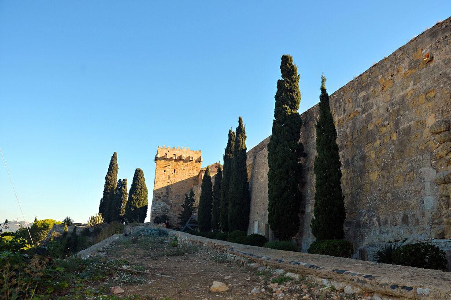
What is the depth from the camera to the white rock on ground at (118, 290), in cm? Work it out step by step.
Edges: (111, 291), (124, 289)
Real span parallel to the image plane ~ 15.0 cm
Span in pixels = sqrt((124 - 111)**2 + (291 - 289)**2) = 13 px
Focal length ~ 330 px
Depth = focal length * real span / span in pixels = 330 * 15.0 / 13 = 380.8 cm
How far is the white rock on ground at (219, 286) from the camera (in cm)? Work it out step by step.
Edges: (210, 288), (228, 288)
Real span parallel to the image plane ~ 23.2 cm
Span in pixels = 228 - 210 = 18 px
Depth = focal length * real span / span in pixels = 330 * 23.2 / 18 = 425.3 cm
